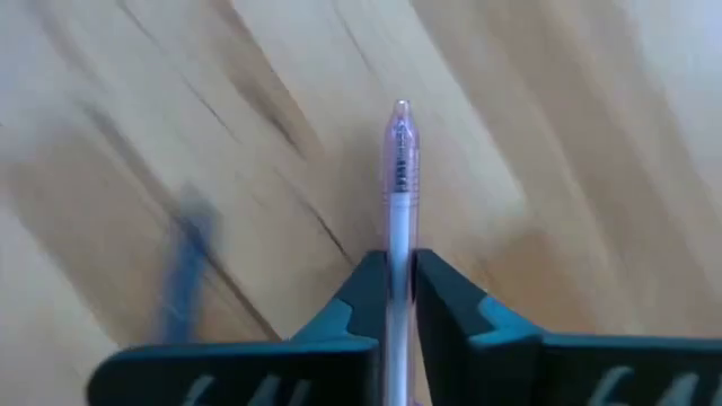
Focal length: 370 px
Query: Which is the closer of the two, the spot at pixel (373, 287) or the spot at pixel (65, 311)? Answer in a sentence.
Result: Between the spot at pixel (65, 311) and the spot at pixel (373, 287), the nearer to the camera turns out to be the spot at pixel (373, 287).
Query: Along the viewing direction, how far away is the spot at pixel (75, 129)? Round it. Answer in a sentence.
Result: The spot at pixel (75, 129) appears at a camera distance of 11 cm.
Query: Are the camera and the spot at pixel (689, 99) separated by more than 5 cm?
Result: yep
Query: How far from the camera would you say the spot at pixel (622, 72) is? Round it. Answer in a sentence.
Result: The spot at pixel (622, 72) is at a depth of 11 cm.
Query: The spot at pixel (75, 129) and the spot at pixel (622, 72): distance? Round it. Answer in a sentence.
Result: Taking depth into account, the spot at pixel (75, 129) and the spot at pixel (622, 72) are 17 cm apart.
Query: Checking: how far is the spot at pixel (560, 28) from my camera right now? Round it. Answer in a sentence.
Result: Measured from the camera, the spot at pixel (560, 28) is 11 cm away.
